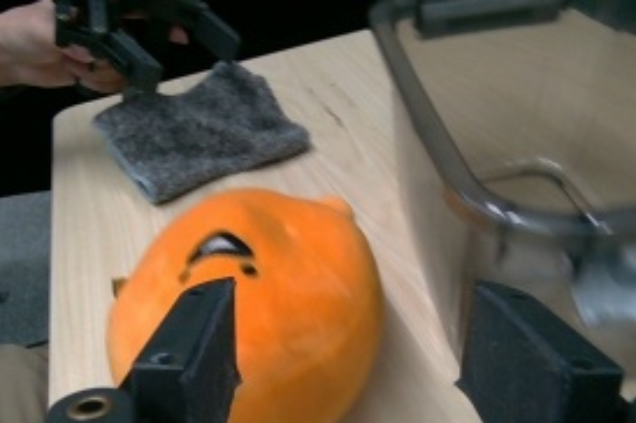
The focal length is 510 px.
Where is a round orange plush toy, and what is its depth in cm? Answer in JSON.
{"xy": [263, 238], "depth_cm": 20.1}
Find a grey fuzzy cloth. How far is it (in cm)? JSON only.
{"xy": [186, 138], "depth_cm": 41.6}
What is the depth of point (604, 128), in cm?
33.9
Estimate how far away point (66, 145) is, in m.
0.50
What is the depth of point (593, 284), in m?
0.17
